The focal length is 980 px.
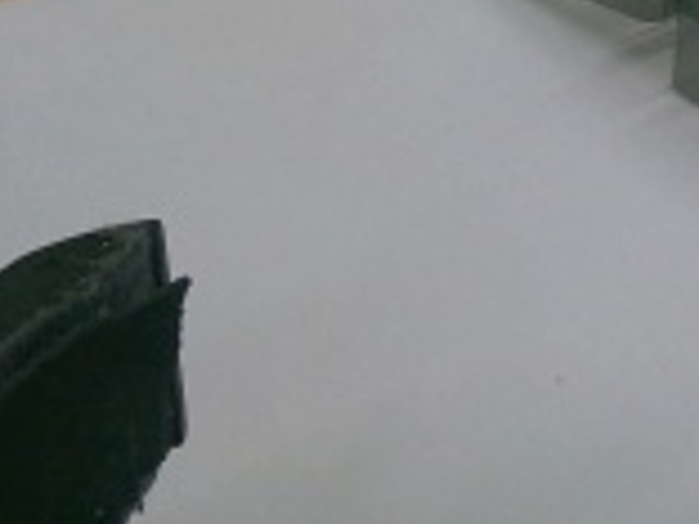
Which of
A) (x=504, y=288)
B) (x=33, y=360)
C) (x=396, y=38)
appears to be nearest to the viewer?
(x=33, y=360)

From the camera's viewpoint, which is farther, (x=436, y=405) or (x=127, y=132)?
(x=127, y=132)

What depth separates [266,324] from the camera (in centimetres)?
25.6

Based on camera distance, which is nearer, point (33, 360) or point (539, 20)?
point (33, 360)

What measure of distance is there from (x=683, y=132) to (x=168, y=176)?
0.511ft

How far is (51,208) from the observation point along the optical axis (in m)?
0.296

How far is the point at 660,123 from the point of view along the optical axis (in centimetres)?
29.5

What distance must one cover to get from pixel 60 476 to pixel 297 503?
0.484ft

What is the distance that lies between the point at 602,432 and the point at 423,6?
0.192m

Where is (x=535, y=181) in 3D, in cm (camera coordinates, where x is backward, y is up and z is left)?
(-28.2, 2.4, -5.5)

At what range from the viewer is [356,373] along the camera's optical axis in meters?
0.240

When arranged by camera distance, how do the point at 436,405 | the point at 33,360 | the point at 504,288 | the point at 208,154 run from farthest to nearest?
1. the point at 208,154
2. the point at 504,288
3. the point at 436,405
4. the point at 33,360

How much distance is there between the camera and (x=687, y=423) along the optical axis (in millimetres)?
218

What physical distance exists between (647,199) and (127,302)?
21.5 centimetres

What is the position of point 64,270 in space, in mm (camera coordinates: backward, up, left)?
(-82, -1, 21)

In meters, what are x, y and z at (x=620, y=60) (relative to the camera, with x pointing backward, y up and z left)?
(-0.320, 0.069, -0.092)

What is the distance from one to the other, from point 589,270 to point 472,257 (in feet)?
0.104

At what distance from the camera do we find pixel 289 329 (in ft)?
0.833

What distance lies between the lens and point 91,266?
0.082 m

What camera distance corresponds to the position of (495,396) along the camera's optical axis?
231 millimetres

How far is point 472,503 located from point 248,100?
163 millimetres

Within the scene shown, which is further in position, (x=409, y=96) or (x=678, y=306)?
(x=409, y=96)

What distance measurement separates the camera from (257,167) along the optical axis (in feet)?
0.982
